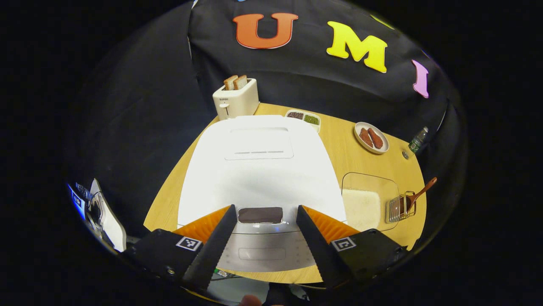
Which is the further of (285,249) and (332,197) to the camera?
(332,197)

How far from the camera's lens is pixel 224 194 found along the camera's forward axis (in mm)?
153

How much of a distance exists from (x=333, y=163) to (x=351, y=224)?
219mm

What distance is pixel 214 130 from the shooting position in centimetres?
22.2

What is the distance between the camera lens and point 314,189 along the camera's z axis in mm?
160

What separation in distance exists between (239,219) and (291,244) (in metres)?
0.067

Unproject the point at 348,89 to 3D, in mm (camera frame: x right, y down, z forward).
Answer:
(385, -378, 525)

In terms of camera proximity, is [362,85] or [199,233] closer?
[199,233]

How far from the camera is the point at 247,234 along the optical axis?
0.124 m

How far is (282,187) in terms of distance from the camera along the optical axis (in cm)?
16.2

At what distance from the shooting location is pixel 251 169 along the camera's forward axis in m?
0.178

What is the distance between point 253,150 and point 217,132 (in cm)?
8.0

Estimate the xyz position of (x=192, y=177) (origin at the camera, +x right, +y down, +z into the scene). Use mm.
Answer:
(-109, 34, 163)

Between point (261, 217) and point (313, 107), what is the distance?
2.269ft

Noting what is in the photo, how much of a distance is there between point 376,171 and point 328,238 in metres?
0.446

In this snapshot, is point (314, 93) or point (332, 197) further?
point (314, 93)

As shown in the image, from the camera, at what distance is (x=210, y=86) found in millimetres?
648

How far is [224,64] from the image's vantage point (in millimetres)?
529

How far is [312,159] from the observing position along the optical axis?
0.189 meters

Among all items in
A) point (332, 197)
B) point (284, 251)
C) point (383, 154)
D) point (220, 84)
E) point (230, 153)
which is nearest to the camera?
point (284, 251)

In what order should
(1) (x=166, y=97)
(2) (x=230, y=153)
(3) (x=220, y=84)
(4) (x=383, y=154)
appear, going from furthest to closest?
(3) (x=220, y=84), (1) (x=166, y=97), (4) (x=383, y=154), (2) (x=230, y=153)

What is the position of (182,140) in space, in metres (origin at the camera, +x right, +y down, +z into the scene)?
(-0.561, -0.104, 0.721)

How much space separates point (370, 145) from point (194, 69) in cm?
96.7
